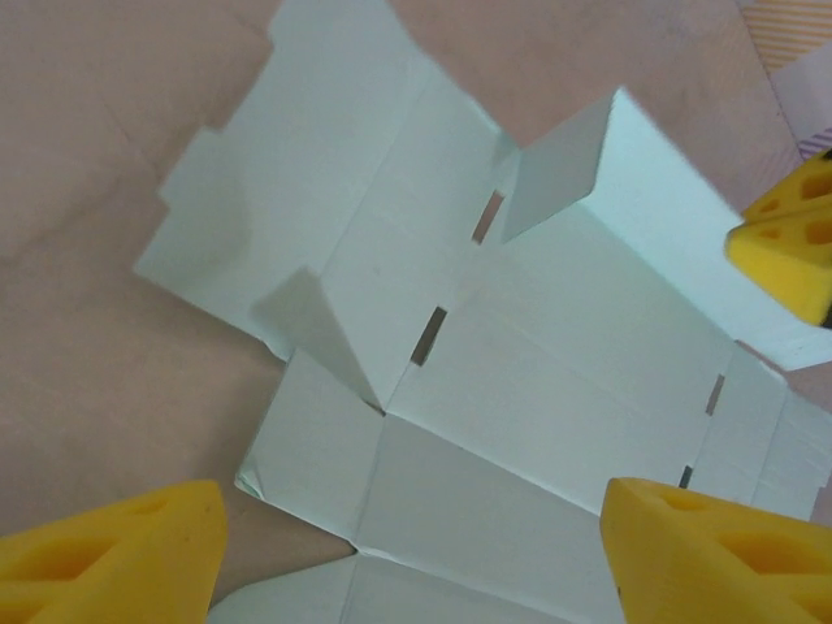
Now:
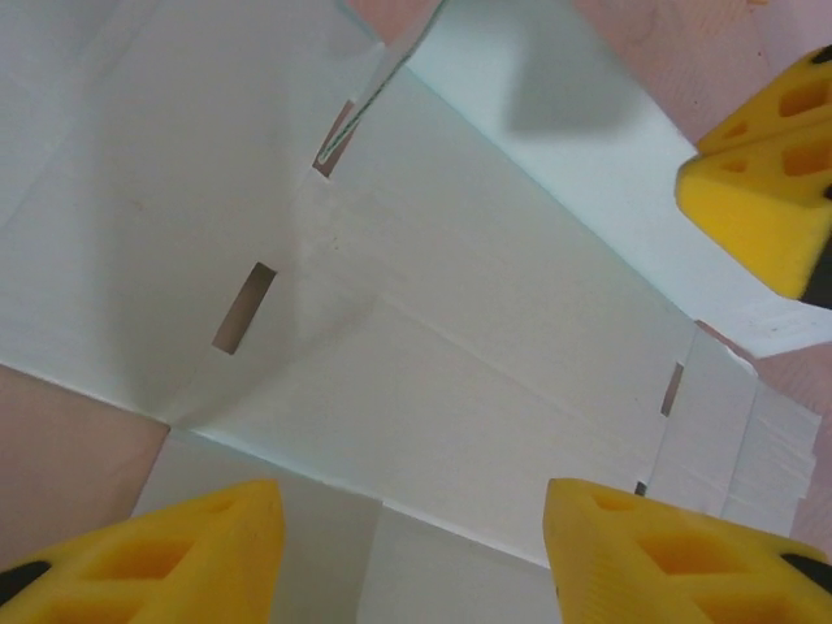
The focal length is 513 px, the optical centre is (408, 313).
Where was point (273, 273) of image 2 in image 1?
[445, 313]
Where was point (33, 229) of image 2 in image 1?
[319, 284]
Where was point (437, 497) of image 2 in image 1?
[549, 471]
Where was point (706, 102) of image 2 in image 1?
[732, 158]
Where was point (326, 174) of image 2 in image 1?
[480, 243]
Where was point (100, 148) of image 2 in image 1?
[350, 231]
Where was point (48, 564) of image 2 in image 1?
on the gripper
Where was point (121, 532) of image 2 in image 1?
on the gripper
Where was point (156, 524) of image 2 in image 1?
on the gripper
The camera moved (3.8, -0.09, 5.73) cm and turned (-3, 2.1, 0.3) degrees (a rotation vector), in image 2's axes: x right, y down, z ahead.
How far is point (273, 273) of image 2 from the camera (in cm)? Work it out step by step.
In image 1: (445, 313)
Lens distortion: small
With the camera's turn undone = (445, 313) rotated by (3, -2.1, -0.3) degrees = (426, 286)
Shift in x = 426 - 273 = 153 px
Pixels from centre = 426 - 408 = 18 px
Depth = (focal length * move right - pixels from centre * move ahead) / shift = (513 * 3.8 - 18 * 5.73) / 153 = (1949.4 - 103.14) / 153 = 1846.26 / 153 = 12.1 cm
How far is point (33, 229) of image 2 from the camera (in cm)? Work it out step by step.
In image 1: (319, 284)
Lens distortion: small
With the camera's turn undone = (319, 284) rotated by (3, -2.1, -0.3) degrees = (299, 257)
Shift in x = 299 - 33 = 266 px
Pixels from centre = 299 - 408 = -109 px
Depth = (focal length * move right - pixels from centre * move ahead) / shift = (513 * 3.8 - (-109) * 5.73) / 266 = (1949.4 - (-624.57)) / 266 = 2573.97 / 266 = 9.7 cm
